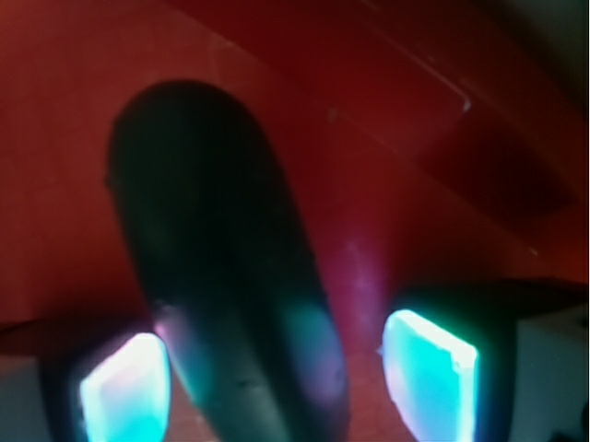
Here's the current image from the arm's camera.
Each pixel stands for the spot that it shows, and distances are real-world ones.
straight-line distance point (106, 29) to point (201, 138) - 0.02 m
point (117, 265) distance to camera - 0.05 m
sensor-to-point (413, 228) distance - 0.05 m
range to point (11, 234) - 0.05 m
point (106, 29) camera distance - 0.04 m
camera depth of point (201, 138) - 0.05 m
point (73, 34) distance to camera - 0.04 m
d(point (73, 34), point (117, 265)) - 0.04 m
